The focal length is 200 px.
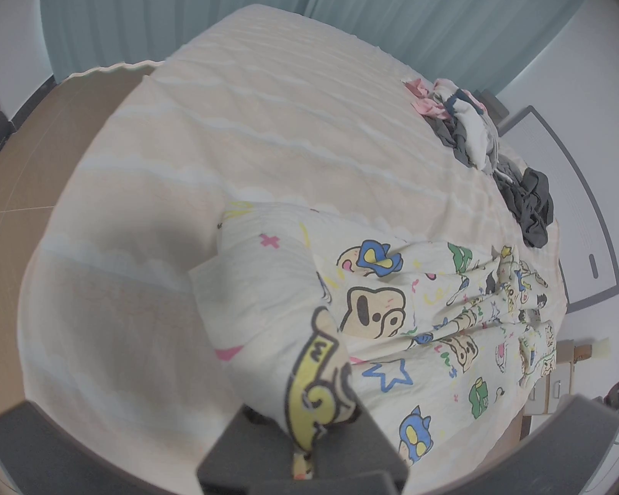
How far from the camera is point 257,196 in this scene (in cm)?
14.6

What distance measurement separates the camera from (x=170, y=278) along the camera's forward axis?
0.103 m

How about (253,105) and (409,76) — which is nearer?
(253,105)

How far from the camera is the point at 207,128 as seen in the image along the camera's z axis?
155 mm

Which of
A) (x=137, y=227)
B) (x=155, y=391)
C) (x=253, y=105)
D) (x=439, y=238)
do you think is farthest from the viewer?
(x=439, y=238)

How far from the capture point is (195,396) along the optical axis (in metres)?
0.083

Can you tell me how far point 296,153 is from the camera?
18.0 centimetres

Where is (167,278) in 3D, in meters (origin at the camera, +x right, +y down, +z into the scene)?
(-0.085, 0.019, 0.102)

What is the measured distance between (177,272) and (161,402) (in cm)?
7.7

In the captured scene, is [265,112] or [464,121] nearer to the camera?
[265,112]

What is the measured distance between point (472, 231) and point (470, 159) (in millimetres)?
275

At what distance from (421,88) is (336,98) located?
45.0 centimetres

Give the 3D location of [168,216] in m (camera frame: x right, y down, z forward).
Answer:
(-0.095, -0.021, 0.115)

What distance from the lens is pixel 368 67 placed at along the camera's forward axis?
42.0cm

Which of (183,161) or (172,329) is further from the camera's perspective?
(183,161)

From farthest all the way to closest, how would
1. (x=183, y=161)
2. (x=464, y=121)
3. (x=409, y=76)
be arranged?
(x=409, y=76) → (x=464, y=121) → (x=183, y=161)

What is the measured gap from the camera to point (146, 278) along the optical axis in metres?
0.097

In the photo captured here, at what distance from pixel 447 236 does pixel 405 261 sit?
0.307 ft

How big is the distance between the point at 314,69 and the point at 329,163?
259mm

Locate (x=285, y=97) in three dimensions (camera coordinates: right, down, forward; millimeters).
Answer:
(-29, -191, 214)

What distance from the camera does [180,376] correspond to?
84 millimetres

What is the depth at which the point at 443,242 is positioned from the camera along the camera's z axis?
21.3 centimetres

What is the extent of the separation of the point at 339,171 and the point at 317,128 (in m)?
0.065
